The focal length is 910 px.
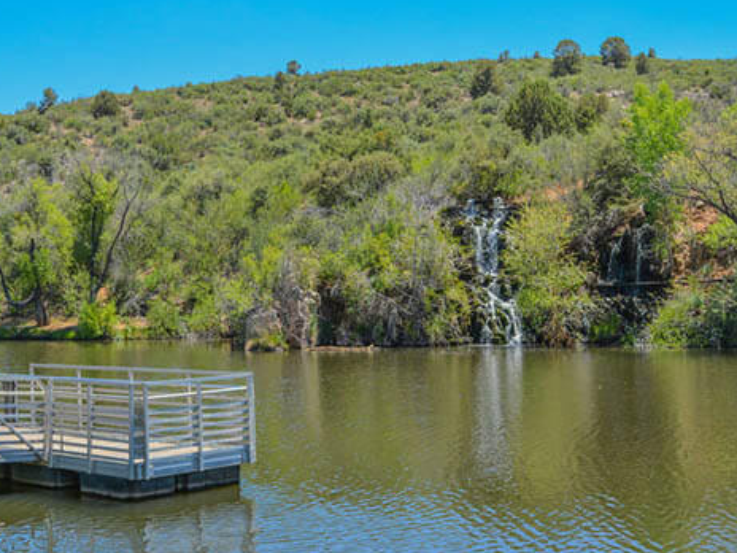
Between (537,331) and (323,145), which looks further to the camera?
(323,145)

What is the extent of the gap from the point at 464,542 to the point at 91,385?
287 inches

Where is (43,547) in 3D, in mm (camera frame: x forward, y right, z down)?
(13168, -4802, 4015)

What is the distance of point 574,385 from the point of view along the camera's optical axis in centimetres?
3082

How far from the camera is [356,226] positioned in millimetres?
52745

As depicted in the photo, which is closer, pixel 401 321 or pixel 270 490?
pixel 270 490

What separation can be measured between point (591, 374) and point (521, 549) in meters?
21.4

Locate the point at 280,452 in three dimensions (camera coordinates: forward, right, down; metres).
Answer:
(20.11, -1.95, 3.88)

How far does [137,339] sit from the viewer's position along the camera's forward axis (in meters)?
56.6

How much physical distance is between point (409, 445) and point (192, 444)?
5.71 metres

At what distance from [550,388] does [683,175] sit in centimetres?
1753

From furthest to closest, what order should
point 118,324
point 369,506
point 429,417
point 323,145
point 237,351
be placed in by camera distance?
point 323,145 → point 118,324 → point 237,351 → point 429,417 → point 369,506

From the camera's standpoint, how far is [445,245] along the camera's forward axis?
48.2 m

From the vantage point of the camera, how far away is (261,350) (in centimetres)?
4729

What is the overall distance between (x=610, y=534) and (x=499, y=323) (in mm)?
34532

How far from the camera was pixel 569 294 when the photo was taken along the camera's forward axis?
156 ft

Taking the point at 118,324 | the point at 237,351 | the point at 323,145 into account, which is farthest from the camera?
the point at 323,145

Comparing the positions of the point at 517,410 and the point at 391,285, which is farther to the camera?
the point at 391,285

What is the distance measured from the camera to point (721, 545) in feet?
44.7

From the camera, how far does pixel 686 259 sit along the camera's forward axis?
49.2 metres

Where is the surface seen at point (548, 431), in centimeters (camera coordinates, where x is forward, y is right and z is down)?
(2251, 430, 372)

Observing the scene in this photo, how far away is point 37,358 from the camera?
43.1 m

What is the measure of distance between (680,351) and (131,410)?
1285 inches
